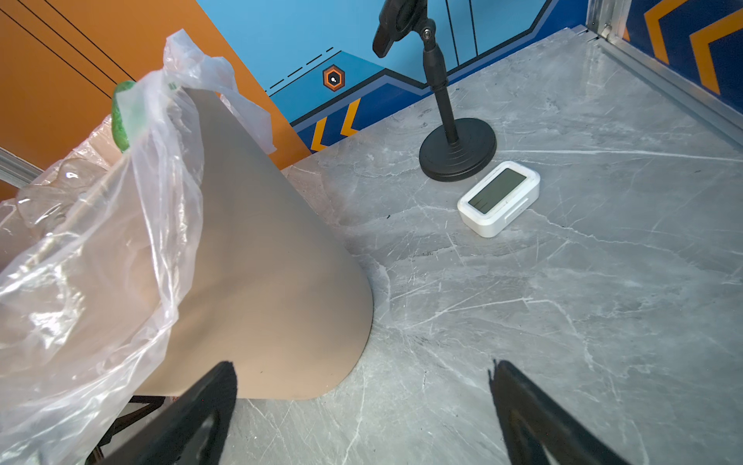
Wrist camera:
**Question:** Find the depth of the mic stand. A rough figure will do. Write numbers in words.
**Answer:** thirty-nine centimetres

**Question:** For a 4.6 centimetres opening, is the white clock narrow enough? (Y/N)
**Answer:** N

